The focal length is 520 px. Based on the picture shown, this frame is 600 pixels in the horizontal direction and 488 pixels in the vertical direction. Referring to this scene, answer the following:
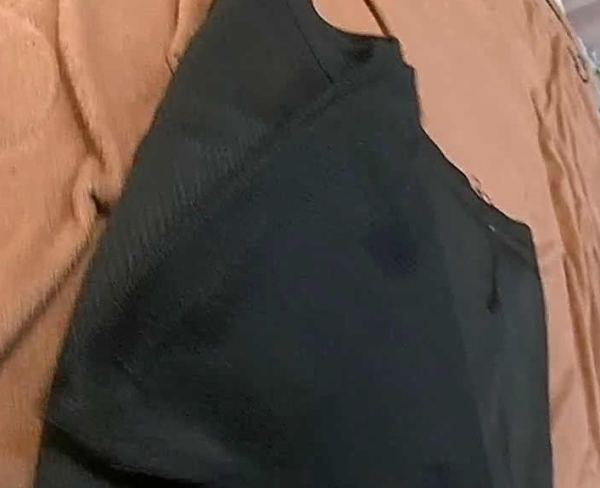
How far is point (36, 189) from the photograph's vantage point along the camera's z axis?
117mm

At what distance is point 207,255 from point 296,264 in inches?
1.16

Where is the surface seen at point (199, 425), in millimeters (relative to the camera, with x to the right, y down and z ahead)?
(-23, 40, 110)

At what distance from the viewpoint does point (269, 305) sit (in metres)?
0.13

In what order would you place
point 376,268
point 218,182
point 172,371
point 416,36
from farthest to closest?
point 416,36 > point 376,268 > point 218,182 > point 172,371

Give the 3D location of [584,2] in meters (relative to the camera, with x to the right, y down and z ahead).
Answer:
(0.828, -0.770, 1.298)

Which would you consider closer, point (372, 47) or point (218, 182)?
point (218, 182)

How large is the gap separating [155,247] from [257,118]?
2.17 inches

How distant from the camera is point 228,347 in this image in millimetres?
121

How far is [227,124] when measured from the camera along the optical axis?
144 mm

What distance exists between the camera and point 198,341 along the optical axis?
0.12 m

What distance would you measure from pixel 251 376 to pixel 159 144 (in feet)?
0.21

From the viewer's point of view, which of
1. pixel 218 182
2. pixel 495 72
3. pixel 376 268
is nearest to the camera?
pixel 218 182

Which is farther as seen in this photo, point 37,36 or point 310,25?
point 310,25

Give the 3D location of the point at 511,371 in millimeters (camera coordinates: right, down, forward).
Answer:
(100, 58, 228)

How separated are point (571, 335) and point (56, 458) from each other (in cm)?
37.0

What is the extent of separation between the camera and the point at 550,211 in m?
0.41

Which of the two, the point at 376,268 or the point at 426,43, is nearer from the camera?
the point at 376,268

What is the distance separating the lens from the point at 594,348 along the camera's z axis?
383 millimetres

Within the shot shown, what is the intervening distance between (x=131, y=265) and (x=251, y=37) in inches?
3.58

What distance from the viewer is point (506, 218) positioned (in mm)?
281

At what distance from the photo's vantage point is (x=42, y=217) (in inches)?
4.57

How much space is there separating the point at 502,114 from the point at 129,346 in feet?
1.17
